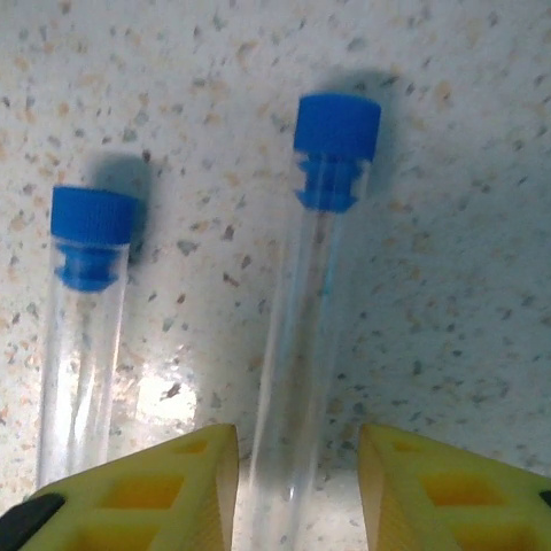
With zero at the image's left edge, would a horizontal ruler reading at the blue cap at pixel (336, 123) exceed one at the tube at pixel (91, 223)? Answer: yes
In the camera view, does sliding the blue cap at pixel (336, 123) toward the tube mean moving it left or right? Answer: left
